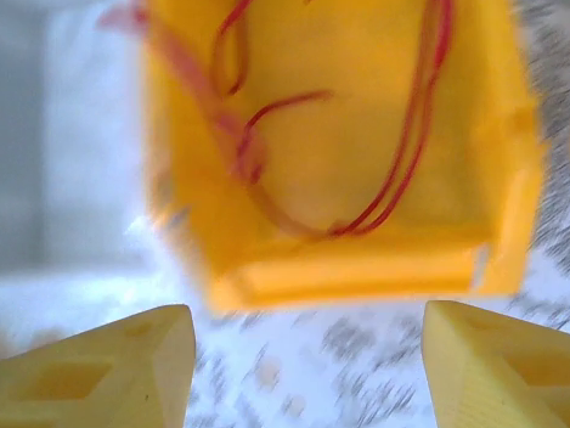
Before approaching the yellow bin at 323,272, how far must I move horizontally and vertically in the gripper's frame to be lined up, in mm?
right: 7 / down: 48
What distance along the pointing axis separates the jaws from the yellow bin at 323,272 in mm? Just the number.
73
